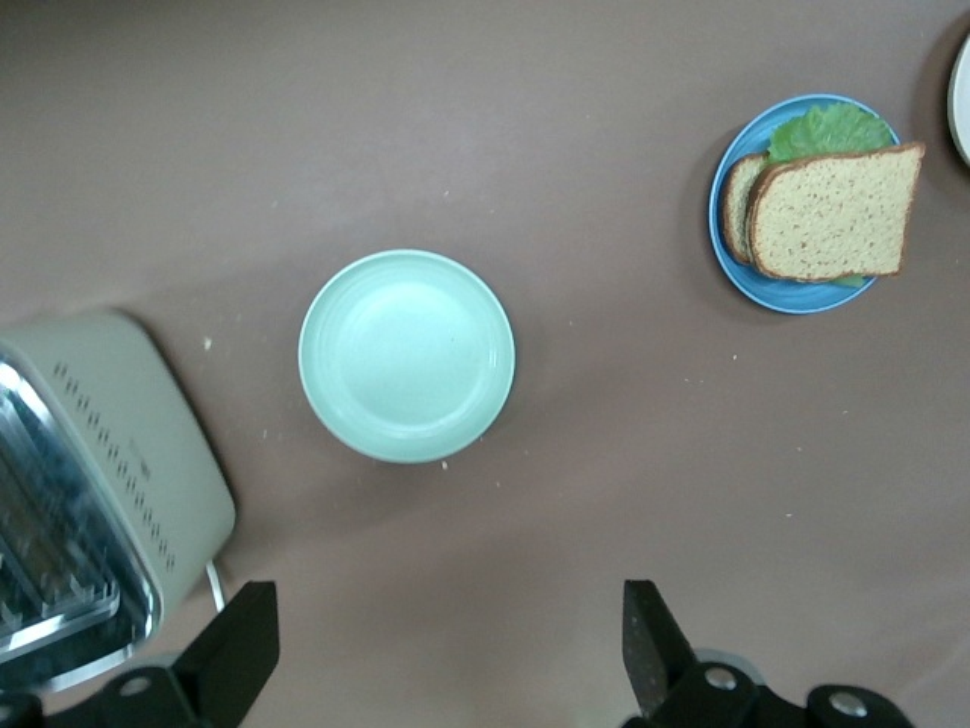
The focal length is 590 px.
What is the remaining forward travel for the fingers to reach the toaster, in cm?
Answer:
It's 23.2 cm.
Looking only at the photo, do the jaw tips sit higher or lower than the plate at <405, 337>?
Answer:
The jaw tips are lower in the photo.
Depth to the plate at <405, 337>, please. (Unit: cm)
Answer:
Roughly 55.7 cm from the viewpoint.
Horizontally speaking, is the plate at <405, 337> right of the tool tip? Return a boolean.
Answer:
false
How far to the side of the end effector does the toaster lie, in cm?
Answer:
From here, 24.5 cm left.
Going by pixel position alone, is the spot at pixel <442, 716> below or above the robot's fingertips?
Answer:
The spot at pixel <442, 716> appears below the robot's fingertips in the picture.
